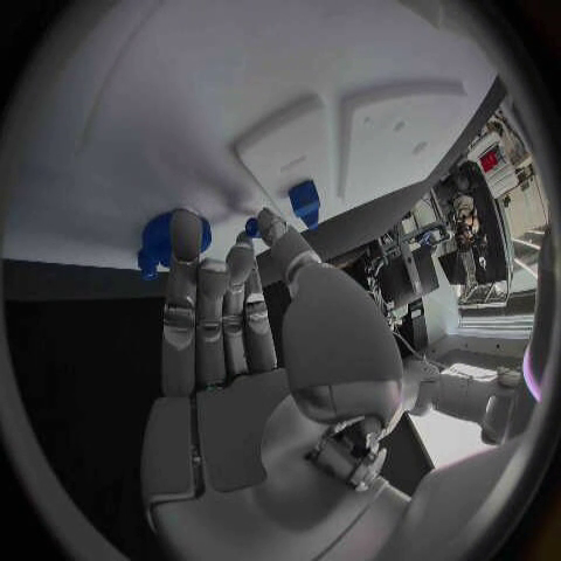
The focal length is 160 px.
Which of these two is further from the camera: the spot at pixel (313, 177), the spot at pixel (354, 130)?
Farther: the spot at pixel (313, 177)
the depth at the spot at pixel (165, 201)?
3.4 in.
Verify: the spot at pixel (310, 129) has smaller depth from the camera than the spot at pixel (353, 152).
Yes
Quick one: depth of the spot at pixel (289, 152)?
Around 3.3 in.
What's the camera's distance to the spot at pixel (372, 144)?
Roughly 3.5 in from the viewpoint.
